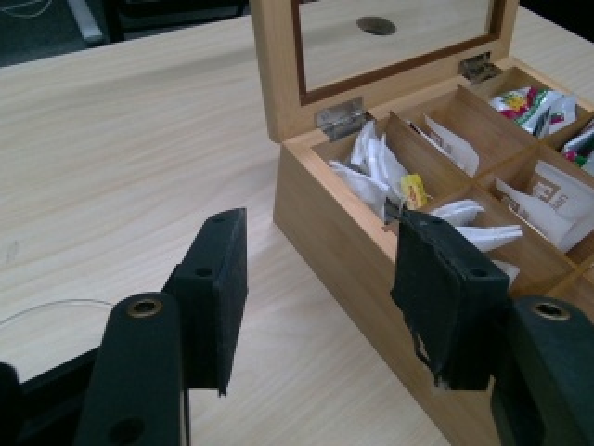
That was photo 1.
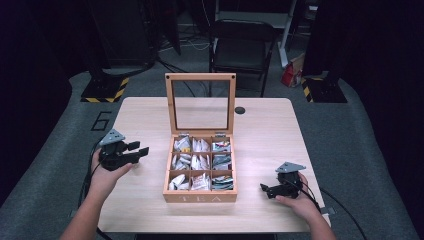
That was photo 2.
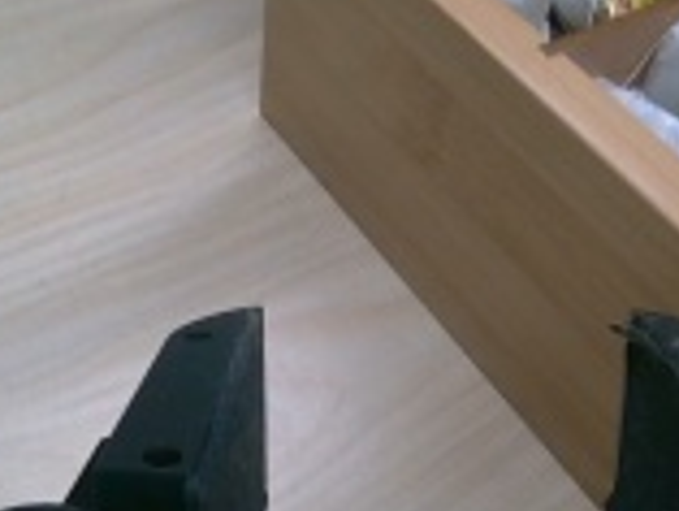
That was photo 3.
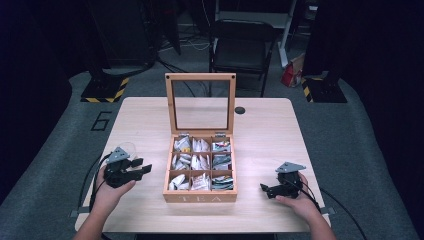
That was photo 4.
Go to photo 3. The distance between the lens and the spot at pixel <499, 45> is 0.175 m.
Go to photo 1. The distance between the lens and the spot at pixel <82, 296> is 0.244 m.
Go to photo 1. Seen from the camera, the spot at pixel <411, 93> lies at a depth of 0.283 m.
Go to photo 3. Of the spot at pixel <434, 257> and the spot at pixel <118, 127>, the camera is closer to the spot at pixel <434, 257>.
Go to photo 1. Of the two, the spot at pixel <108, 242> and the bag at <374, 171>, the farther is the spot at pixel <108, 242>.
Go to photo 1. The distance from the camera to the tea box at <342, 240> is 0.225 m.
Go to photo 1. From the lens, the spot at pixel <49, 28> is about 1.599 m away.
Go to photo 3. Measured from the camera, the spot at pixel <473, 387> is 0.215 m away.
